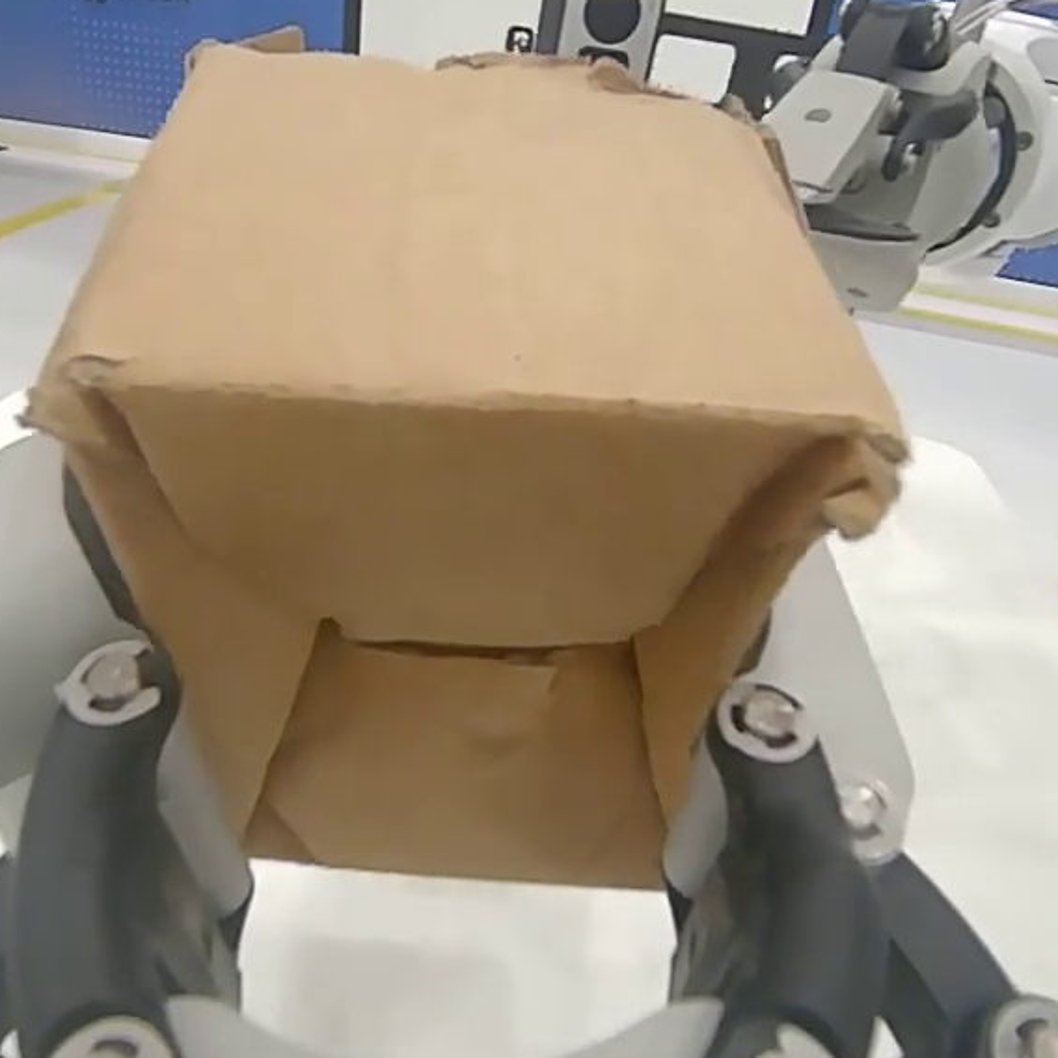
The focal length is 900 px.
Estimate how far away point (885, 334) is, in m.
2.636
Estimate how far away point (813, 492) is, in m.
0.076
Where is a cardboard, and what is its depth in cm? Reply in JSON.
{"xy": [455, 401], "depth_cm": 7.1}
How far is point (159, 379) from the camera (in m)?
0.071
